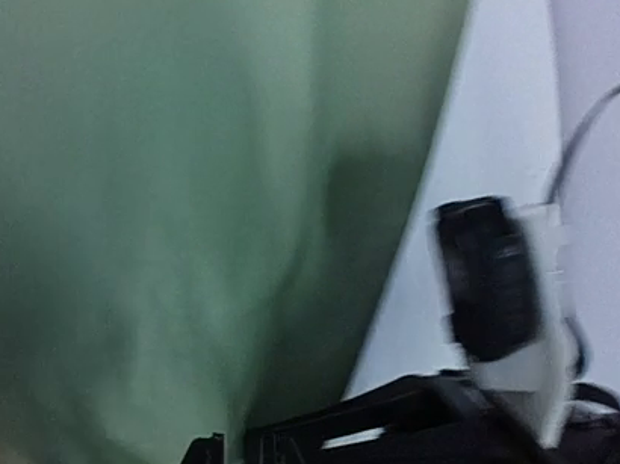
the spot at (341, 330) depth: 0.245 m.
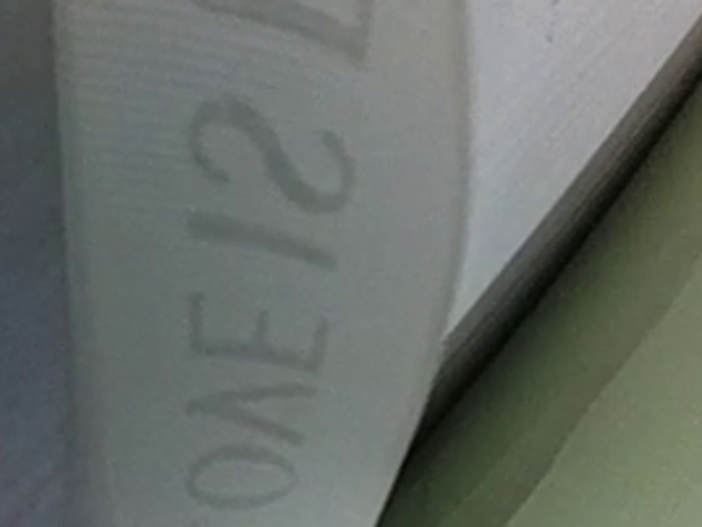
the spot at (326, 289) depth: 0.081 m.
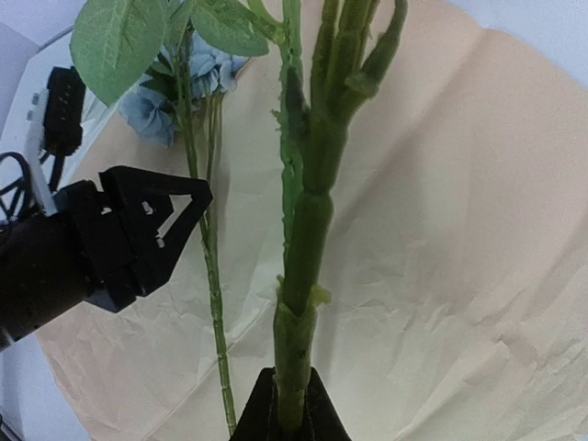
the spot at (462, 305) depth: 0.180 m.
